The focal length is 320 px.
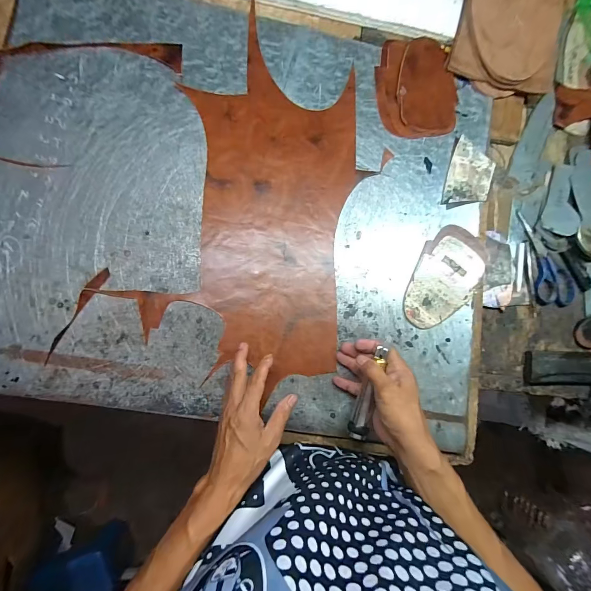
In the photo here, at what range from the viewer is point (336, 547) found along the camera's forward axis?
26.6 centimetres

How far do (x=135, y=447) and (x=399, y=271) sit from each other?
1508 mm

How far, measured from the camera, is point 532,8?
1.702 ft

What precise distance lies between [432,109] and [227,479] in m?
0.614

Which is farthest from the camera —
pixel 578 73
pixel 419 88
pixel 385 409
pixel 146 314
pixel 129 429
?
pixel 129 429

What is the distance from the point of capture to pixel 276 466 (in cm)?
40.4

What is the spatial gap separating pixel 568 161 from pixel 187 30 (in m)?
0.683

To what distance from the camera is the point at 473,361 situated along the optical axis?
0.488 metres

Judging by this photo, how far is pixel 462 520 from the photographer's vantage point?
0.331 meters

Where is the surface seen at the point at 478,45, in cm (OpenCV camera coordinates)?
(29.8, -40.6, 51.5)

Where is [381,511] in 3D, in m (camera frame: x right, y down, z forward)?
(0.089, 0.222, 0.323)

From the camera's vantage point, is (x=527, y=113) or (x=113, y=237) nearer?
(x=113, y=237)

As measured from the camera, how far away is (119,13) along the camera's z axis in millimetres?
487

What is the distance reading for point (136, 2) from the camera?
1.615 feet

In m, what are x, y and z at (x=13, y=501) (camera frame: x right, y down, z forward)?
(-0.884, 0.646, 1.003)

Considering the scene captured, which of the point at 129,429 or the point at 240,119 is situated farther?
the point at 129,429

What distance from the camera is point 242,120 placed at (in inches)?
19.27

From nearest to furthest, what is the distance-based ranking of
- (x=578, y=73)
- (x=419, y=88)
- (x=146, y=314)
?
(x=146, y=314) < (x=419, y=88) < (x=578, y=73)

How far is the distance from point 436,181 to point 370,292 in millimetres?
218

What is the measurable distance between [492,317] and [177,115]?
23.54 inches

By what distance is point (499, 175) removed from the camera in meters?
0.559

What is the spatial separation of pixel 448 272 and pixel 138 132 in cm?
52.2
